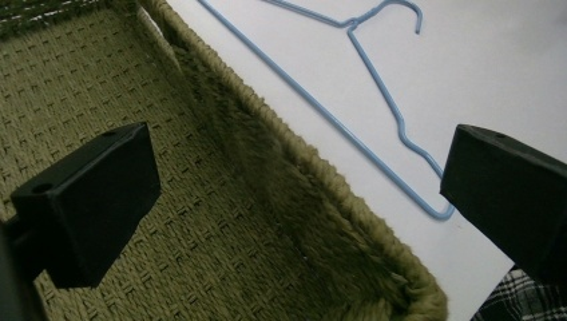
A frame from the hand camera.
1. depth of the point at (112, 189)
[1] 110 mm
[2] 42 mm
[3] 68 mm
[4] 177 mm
3
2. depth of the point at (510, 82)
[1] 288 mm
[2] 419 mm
1
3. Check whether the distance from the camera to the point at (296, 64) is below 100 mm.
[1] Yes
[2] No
2
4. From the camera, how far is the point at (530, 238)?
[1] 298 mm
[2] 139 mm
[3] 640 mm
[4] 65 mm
4
